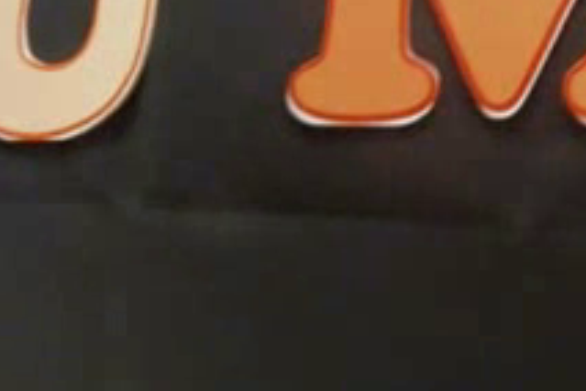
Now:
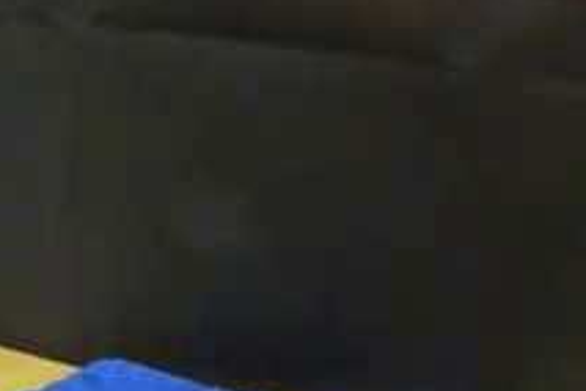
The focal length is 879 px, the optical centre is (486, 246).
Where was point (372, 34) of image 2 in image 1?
[426, 199]
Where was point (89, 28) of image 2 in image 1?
[145, 208]
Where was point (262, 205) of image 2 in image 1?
[339, 365]
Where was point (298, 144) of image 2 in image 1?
[367, 305]
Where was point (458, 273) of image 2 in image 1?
out of view
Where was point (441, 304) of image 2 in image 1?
out of view
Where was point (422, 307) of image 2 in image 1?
out of view
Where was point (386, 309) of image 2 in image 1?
out of view
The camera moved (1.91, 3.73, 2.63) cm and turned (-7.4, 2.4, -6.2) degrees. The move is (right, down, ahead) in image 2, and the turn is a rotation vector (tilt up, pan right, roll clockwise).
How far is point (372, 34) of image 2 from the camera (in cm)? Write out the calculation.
Same point in image 1: (426, 199)
Lens distortion: too large to triangulate
Depth by eye ≈ 58.3 cm
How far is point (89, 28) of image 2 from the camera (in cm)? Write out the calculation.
Same point in image 1: (145, 208)
Lens distortion: too large to triangulate
Depth by eye ≈ 63.0 cm
